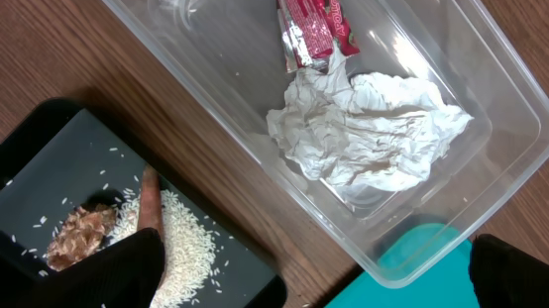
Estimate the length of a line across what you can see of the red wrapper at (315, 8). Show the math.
Physical span ≈ 5.4 cm
Endpoints: (278, 15), (340, 4)
Apparent span = √((340 − 278)² + (15 − 4)²) = 63 px
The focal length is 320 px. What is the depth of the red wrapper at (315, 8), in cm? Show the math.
Depth = focal length × physical span / apparent span = 320 × 5.4 / 63 = 27.4 cm
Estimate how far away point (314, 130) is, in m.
0.289
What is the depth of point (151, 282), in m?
0.089
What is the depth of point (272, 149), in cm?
29.6
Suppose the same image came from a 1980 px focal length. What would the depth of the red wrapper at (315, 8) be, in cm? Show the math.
Depth = focal length × physical span / apparent span = 1980 × 5.4 / 63 = 169.7 cm
